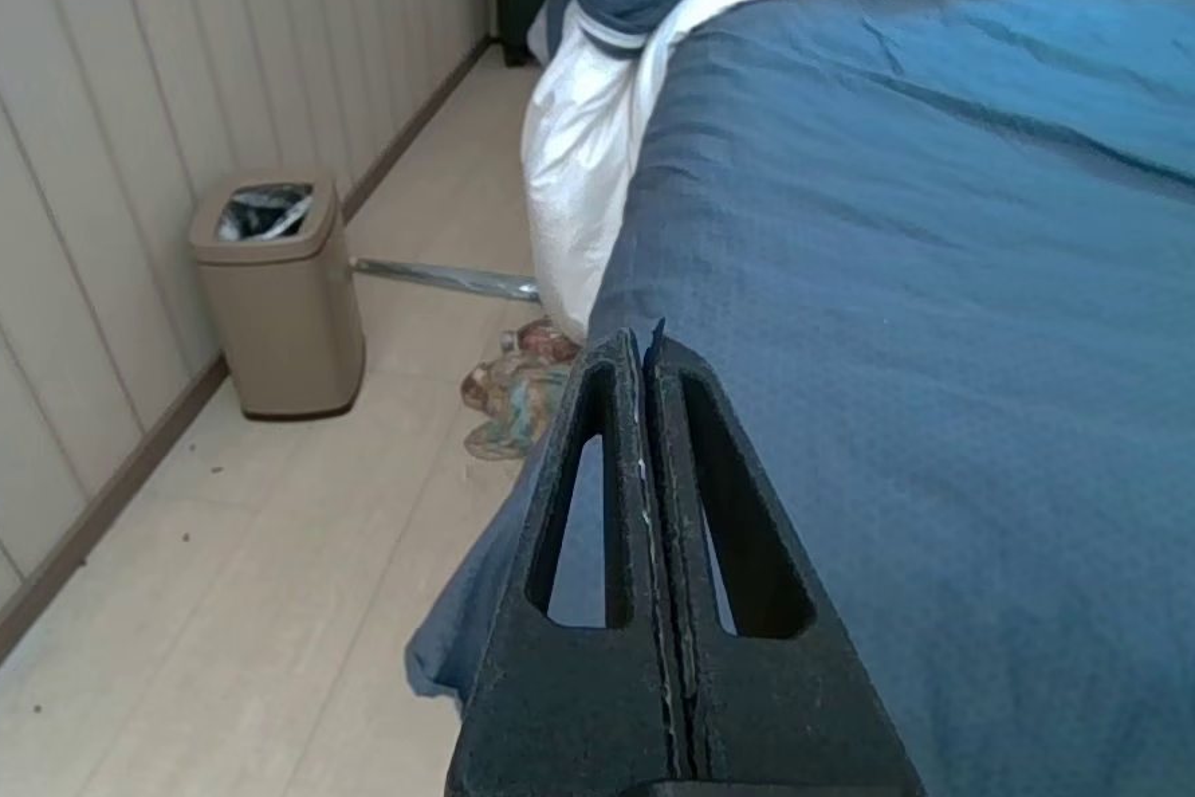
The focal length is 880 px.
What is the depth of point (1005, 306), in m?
0.43
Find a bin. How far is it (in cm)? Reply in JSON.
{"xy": [278, 282], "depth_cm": 96.5}
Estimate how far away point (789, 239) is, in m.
0.47
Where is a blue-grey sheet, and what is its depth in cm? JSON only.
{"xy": [1023, 224], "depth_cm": 48.7}
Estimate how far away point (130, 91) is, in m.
0.92
